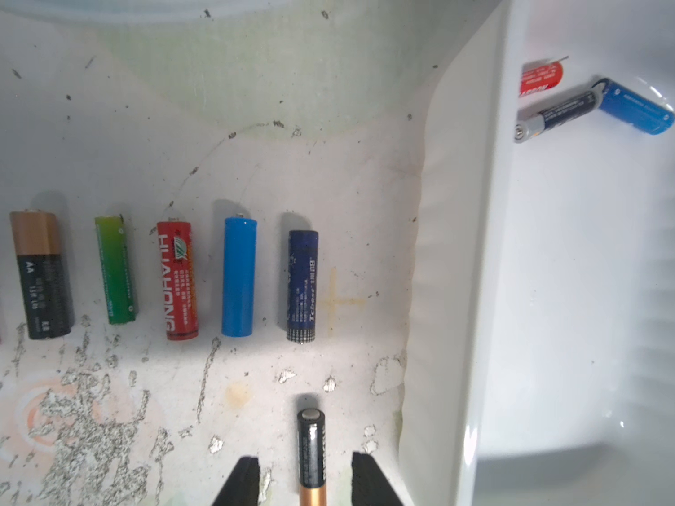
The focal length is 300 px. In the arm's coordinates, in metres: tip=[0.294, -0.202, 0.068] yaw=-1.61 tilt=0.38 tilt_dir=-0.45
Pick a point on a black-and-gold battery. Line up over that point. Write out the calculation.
Black-and-gold battery: at (311, 434)
Where the gripper would land: (288, 379)
Gap right in the image ≈ 0.010 m
Gap up in the image ≈ -0.021 m
Image right, in the arm's axes = (cos(yaw), sin(yaw)) = (cos(-1.61), sin(-1.61)) = (-0.039, -0.999)
Image up, in the arm's axes = (-sin(yaw), cos(yaw)) = (0.999, -0.039)
Move = gap right × image right + gap up × image up = 0.010 × (-0.039, -0.999) + (-0.021) × (0.999, -0.039) = (-0.021, -0.009) m
New position = tip + move = (0.294, -0.202) + (-0.021, -0.009) = (0.273, -0.211) m
Distance to move = √((-0.021)² + (-0.009)²) = 0.023 m
Already lined up (within 0.02 m)? 0.023 ≥ 0.02, so no
